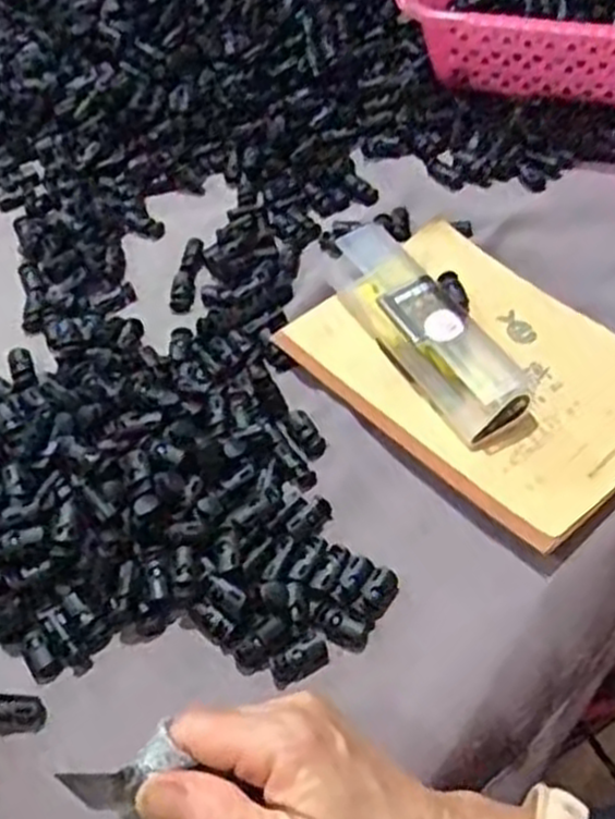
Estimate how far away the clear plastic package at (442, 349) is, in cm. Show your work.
Edge pixels: (336, 237), (510, 424)
Physical size: about 14.7 cm
Size in the image = sqrt((510 - 336)^2 + (424 - 237)^2) = 255 px
Focal length: about 850 px
Distance from the camera = focal length * physical size / size in the image = 850 * 14.7 / 255 = 49.0 cm
